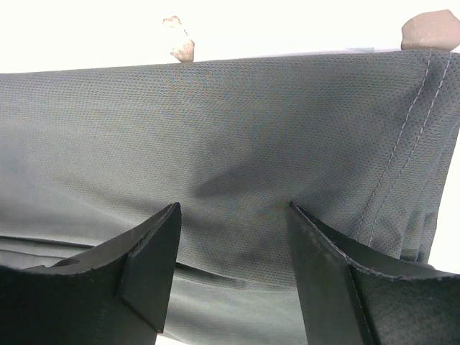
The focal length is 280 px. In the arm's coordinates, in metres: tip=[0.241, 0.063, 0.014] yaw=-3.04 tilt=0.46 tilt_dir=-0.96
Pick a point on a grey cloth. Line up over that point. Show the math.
Grey cloth: at (347, 136)
Where the gripper would land: (236, 202)
Error right in the picture ≈ 0.051 m
Error up in the picture ≈ 0.043 m
Picture right, in the arm's axes = (cos(yaw), sin(yaw)) = (cos(-3.04), sin(-3.04)) = (-0.995, -0.101)
Picture up, in the arm's axes = (-sin(yaw), cos(yaw)) = (0.101, -0.995)
Move = error right × picture right + error up × picture up = 0.051 × (-0.995, -0.101) + 0.043 × (0.101, -0.995) = (-0.046, -0.048) m
New position = tip + move = (0.241, 0.063) + (-0.046, -0.048) = (0.195, 0.015) m
Distance to move = √((-0.046)² + (-0.048)²) = 0.066 m
Lined up before the move (within 0.02 m)? 0.066 ≥ 0.02, so no
